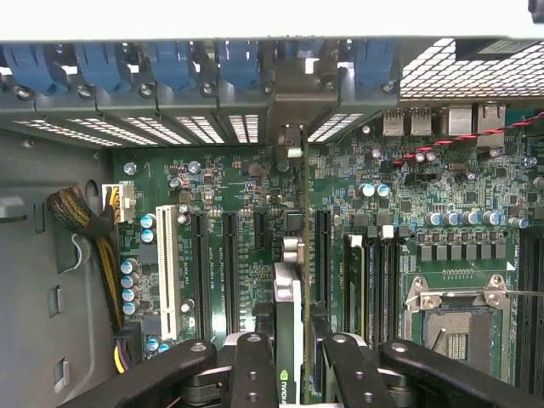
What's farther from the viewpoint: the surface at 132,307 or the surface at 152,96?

surface at 132,307

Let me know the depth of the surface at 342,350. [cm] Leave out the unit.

10

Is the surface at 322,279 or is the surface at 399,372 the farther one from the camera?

surface at 322,279

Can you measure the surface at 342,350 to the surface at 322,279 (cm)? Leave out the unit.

13

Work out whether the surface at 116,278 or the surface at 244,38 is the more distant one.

surface at 116,278

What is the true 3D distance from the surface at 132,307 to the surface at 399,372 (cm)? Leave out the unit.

18

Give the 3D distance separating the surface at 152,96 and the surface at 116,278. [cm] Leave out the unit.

15

